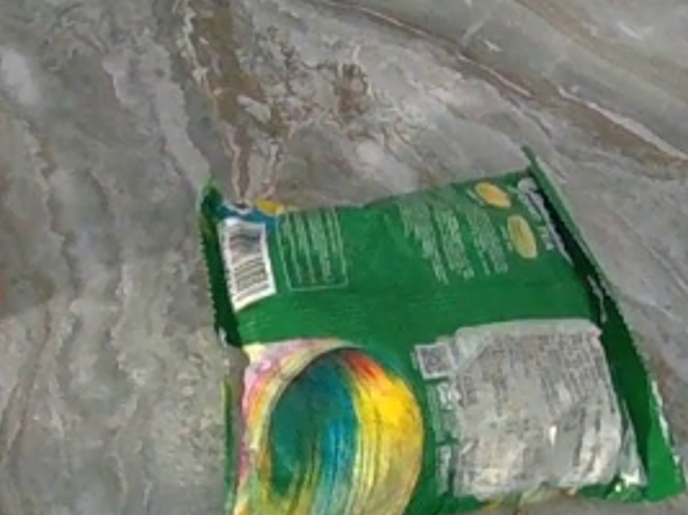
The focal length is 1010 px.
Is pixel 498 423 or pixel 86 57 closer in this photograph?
pixel 498 423

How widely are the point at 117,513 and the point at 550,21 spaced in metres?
0.290

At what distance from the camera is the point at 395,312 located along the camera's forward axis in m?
0.329

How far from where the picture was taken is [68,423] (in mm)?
341

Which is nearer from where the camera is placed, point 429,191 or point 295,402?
point 295,402

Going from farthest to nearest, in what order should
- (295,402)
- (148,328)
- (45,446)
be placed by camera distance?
(148,328) > (45,446) > (295,402)

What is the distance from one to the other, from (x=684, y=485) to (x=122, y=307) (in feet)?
0.665

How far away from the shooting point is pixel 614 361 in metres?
0.364

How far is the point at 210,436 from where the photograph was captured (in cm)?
34.6

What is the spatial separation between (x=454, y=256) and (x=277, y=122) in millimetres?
110

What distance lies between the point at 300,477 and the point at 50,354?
0.106m

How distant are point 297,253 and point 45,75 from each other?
0.150 m

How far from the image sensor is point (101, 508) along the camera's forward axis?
0.330m

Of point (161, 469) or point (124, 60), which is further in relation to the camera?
point (124, 60)

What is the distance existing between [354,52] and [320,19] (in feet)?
0.076

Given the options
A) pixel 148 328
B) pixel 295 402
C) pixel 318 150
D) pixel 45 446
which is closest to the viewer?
pixel 295 402

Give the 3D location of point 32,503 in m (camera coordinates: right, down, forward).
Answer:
(-0.100, 0.079, 0.327)

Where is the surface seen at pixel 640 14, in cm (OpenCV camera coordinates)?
(14.2, -11.7, 47.6)

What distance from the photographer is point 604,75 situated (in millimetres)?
453

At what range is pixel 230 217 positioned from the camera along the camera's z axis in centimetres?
34.8

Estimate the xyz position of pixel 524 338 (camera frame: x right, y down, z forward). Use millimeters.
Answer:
(60, 27, 336)

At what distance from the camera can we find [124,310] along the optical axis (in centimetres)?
36.5

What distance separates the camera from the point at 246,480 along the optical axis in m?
0.307
